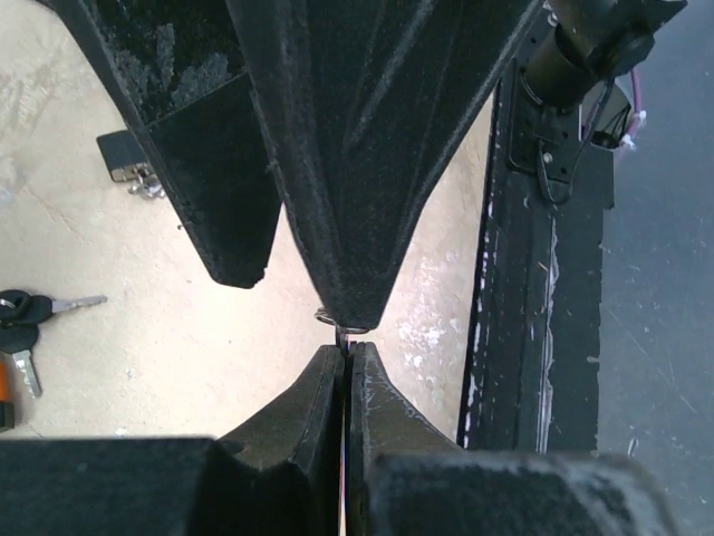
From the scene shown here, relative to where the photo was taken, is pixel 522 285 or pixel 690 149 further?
pixel 690 149

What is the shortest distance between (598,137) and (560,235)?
12.2 cm

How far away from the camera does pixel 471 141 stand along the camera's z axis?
439 mm

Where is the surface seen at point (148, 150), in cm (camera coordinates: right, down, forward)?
(-4.3, -2.4, 10.1)

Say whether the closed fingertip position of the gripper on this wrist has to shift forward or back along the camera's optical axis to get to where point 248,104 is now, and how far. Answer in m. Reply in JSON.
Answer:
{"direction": "back", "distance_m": 0.035}

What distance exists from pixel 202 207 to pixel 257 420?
0.162 feet

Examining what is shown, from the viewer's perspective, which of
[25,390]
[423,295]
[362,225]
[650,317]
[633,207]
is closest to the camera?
[362,225]

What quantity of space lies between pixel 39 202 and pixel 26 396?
5.26 inches

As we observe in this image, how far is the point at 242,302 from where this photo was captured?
35.5 cm

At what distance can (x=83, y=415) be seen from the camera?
31.2 centimetres

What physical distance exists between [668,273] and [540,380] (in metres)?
0.178

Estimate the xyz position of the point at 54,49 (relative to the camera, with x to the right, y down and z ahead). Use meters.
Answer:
(-0.236, -0.170, 0.382)

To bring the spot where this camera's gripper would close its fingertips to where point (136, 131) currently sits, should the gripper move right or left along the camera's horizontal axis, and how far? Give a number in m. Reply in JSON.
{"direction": "left", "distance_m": 0.043}

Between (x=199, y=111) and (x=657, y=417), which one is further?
(x=657, y=417)

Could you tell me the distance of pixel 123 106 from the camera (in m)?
0.099

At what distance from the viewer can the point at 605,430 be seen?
37.6cm

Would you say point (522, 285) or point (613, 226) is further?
point (613, 226)

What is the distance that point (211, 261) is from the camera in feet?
0.376

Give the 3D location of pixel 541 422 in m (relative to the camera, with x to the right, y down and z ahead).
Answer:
(0.145, 0.121, 0.367)

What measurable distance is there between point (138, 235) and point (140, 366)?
0.311 feet

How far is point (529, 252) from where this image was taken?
1.349 feet

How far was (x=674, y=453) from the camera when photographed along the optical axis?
38.3 centimetres

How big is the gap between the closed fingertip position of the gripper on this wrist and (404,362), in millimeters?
226

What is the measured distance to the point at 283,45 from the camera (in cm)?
6.6

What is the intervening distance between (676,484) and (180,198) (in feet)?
1.462

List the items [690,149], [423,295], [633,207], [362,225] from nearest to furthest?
[362,225]
[423,295]
[633,207]
[690,149]

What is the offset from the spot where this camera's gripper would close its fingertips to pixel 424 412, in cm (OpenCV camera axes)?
(5.3, 8.2, 21.0)
